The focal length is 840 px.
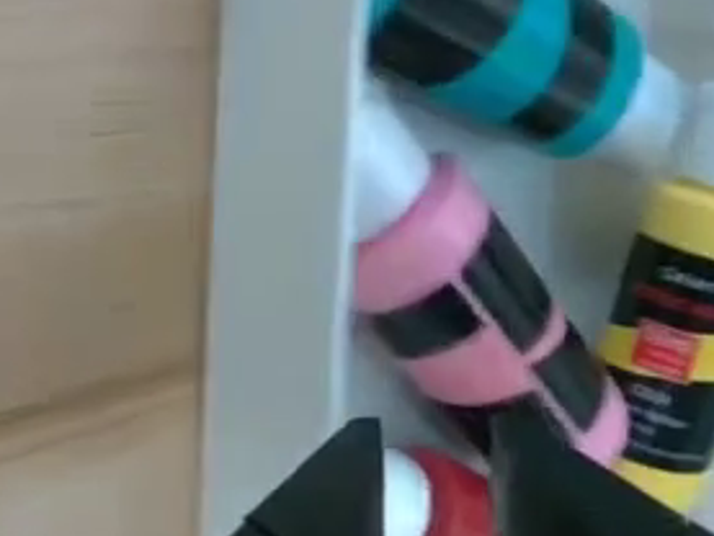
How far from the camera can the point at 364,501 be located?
8.0 cm

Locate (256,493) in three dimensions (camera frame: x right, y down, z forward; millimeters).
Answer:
(-16, 36, 134)

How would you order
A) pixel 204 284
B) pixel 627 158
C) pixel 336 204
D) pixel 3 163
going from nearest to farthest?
pixel 336 204 → pixel 3 163 → pixel 204 284 → pixel 627 158

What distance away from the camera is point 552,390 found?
0.17 meters

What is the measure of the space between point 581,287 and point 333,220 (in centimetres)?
11.2

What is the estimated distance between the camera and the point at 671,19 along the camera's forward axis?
19.8 centimetres

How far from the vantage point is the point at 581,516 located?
2.96 inches

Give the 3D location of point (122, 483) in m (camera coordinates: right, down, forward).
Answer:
(-0.045, 0.041, 0.157)

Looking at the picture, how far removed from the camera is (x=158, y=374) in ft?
0.52

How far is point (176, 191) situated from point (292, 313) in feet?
0.16

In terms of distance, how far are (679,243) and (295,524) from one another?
136 mm

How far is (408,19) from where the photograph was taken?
152 mm

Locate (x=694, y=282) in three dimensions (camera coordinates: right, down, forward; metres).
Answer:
(0.074, 0.003, 0.182)

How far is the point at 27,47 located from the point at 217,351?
2.42 inches

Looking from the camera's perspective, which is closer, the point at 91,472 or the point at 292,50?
the point at 292,50

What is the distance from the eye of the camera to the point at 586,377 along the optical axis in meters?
0.17

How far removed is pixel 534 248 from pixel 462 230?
0.05 meters

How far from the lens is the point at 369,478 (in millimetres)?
85

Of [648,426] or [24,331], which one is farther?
[648,426]

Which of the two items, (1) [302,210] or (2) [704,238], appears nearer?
(1) [302,210]

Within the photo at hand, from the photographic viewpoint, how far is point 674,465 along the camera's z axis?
0.625 ft

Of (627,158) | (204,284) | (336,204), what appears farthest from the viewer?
(627,158)
